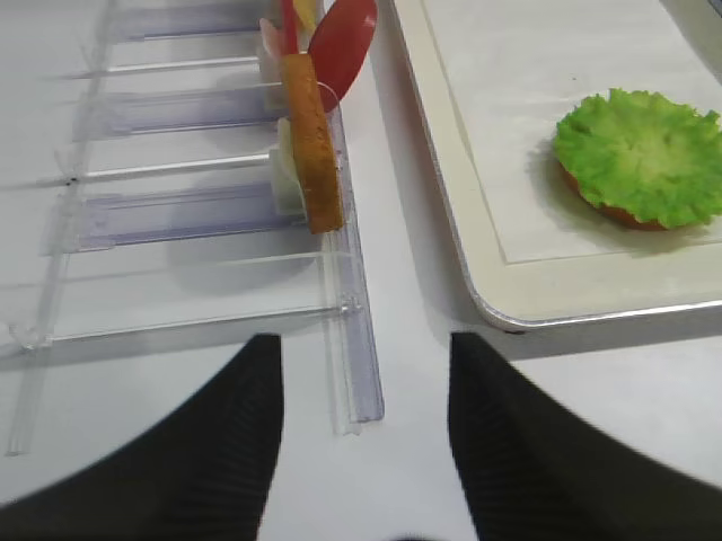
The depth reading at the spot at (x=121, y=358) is 30cm.
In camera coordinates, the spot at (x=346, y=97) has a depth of 42cm.
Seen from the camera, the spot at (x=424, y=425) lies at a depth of 28cm.
